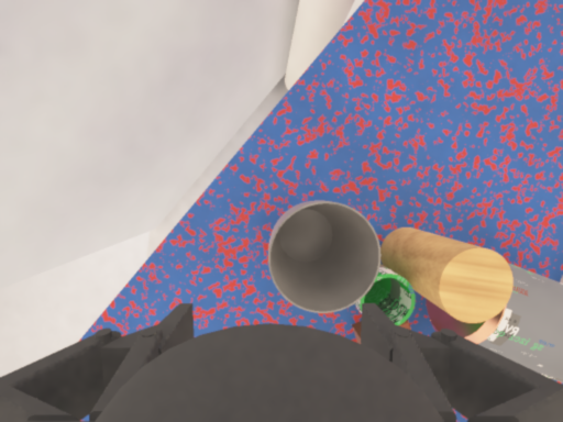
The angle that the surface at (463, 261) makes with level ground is 0°.
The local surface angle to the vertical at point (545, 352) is 71°.
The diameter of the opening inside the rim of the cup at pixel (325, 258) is 6.5 cm.
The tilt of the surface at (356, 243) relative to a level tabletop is 84°.
